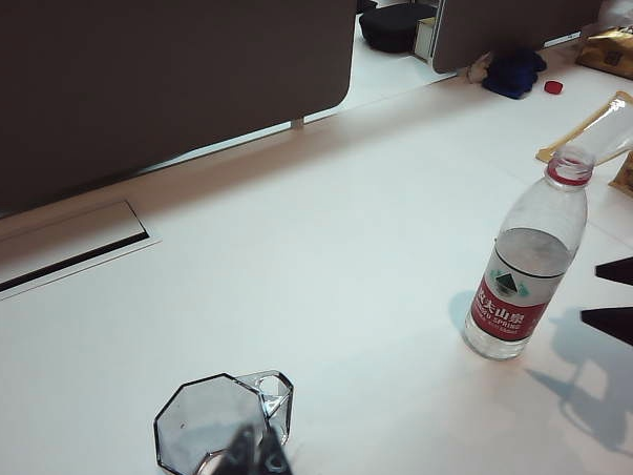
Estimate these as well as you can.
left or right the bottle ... Right.
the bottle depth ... 38.7 cm.
